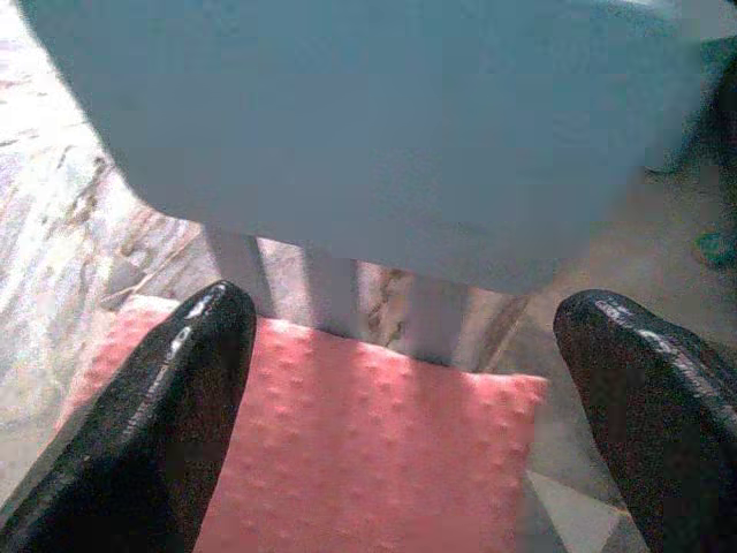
What depth would a depth sensor at the camera report for pixel (114, 214) (mm)? Reply in plain English.
The depth of pixel (114, 214) is 1001 mm.
Which one is closer to the lens, the pillow at (380, 462) or pixel (669, 262), in this image? Reply in plain English.
For the pillow at (380, 462) versus pixel (669, 262), closer to the camera is the pillow at (380, 462).
How far is pixel (38, 319) located from pixel (52, 336) (mm)? Reply in plain English.
The straight-line distance between pixel (38, 319) and pixel (52, 336) is 55 mm.
For this photo, is pixel (408, 466) or pixel (106, 69) closer to the camera? Reply in plain English.
In the comparison between pixel (408, 466) and pixel (106, 69), the closer to the camera is pixel (106, 69).
Please tell me the depth of pixel (38, 319) as seen from the camera. [mm] Reply in plain English.
The depth of pixel (38, 319) is 885 mm.
Estimate the distance that separates pixel (114, 214) and pixel (408, 466). [mm] Reply in plain English.
The distance of pixel (114, 214) from pixel (408, 466) is about 915 mm.
Depth reading at pixel (52, 336) (mm)? Reply in plain English.
Along the camera's viewing axis, pixel (52, 336) is 863 mm out.
What distance separates pixel (669, 262) from the pillow at (380, 462) (mm)? Reply in plain English.
The 3D distance between pixel (669, 262) and the pillow at (380, 462) comes to 740 mm.
